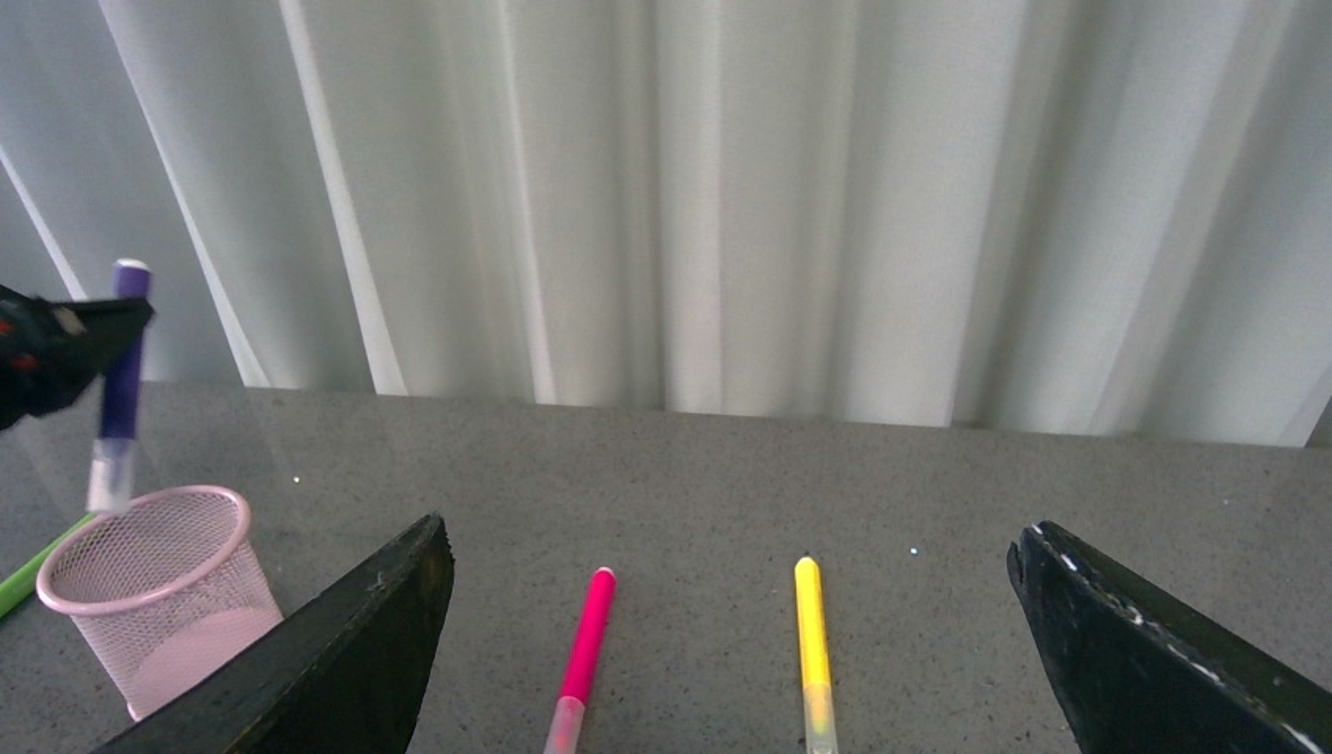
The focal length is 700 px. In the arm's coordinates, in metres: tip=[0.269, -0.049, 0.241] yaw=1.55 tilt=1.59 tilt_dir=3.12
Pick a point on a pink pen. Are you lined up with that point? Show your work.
Pink pen: at (575, 698)
Spot straight below the gripper: below the image
Error right in the image ≈ -0.076 m
Error up in the image ≈ 0.192 m
Image right, in the arm's axes = (cos(yaw), sin(yaw)) = (cos(1.55), sin(1.55)) = (0.021, 1.000)
Image up, in the arm's axes = (-sin(yaw), cos(yaw)) = (-1.000, 0.021)
Move = error right × image right + error up × image up = -0.076 × (0.021, 1.000) + 0.192 × (-1.000, 0.021) = (-0.194, -0.072) m
Target = tip + move = (0.269, -0.049) + (-0.194, -0.072) = (0.075, -0.121) m
Distance to move = √((-0.194)² + (-0.072)²) = 0.207 m
Lined up (within 0.02 m)? 0.207 ≥ 0.02, so no
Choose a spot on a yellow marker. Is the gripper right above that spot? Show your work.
Yellow marker: at (816, 679)
Spot straight below the gripper: below the image
Error right in the image ≈ 0.066 m
Error up in the image ≈ 0.206 m
Image right, in the arm's axes = (cos(yaw), sin(yaw)) = (cos(1.55), sin(1.55)) = (0.021, 1.000)
Image up, in the arm's axes = (-sin(yaw), cos(yaw)) = (-1.000, 0.021)
Move = error right × image right + error up × image up = 0.066 × (0.021, 1.000) + 0.206 × (-1.000, 0.021) = (-0.205, 0.070) m
Target = tip + move = (0.269, -0.049) + (-0.205, 0.070) = (0.064, 0.021) m
Distance to move = √((-0.205)² + 0.070²) = 0.217 m
Lined up (within 0.02 m)? 0.217 ≥ 0.02, so no
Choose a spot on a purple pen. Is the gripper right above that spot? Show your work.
Purple pen: at (113, 446)
Spot straight below the gripper: below the image
Error right in the image ≈ -0.317 m
Error up in the image ≈ 0.234 m
Image right, in the arm's axes = (cos(yaw), sin(yaw)) = (cos(1.55), sin(1.55)) = (0.021, 1.000)
Image up, in the arm's axes = (-sin(yaw), cos(yaw)) = (-1.000, 0.021)
Move = error right × image right + error up × image up = -0.317 × (0.021, 1.000) + 0.234 × (-1.000, 0.021) = (-0.241, -0.312) m
Target = tip + move = (0.269, -0.049) + (-0.241, -0.312) = (0.028, -0.361) m
Distance to move = √((-0.241)² + (-0.312)²) = 0.394 m
Lined up (within 0.02 m)? 0.394 ≥ 0.02, so no
